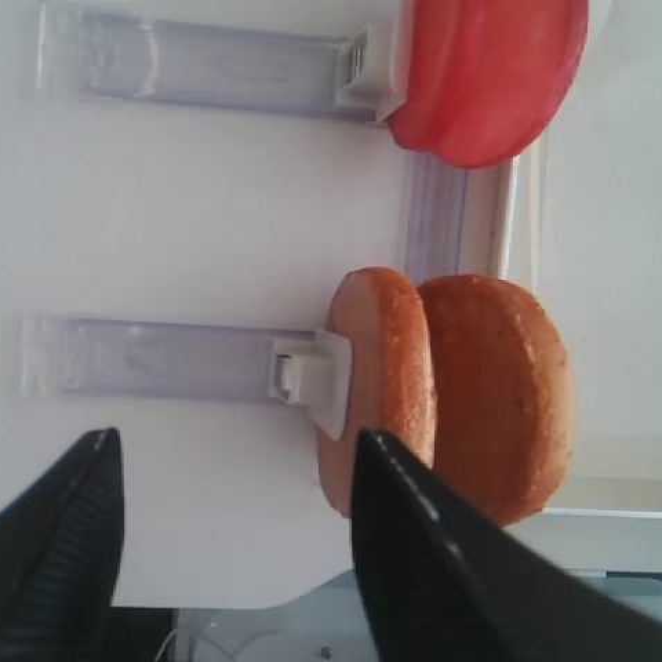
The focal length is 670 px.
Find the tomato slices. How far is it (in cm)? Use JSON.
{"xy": [488, 69], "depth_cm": 23.4}
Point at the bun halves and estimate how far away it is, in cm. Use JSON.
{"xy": [468, 402], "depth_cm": 24.1}
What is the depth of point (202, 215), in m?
0.297
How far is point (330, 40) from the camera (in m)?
0.298
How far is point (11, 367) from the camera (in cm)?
29.3
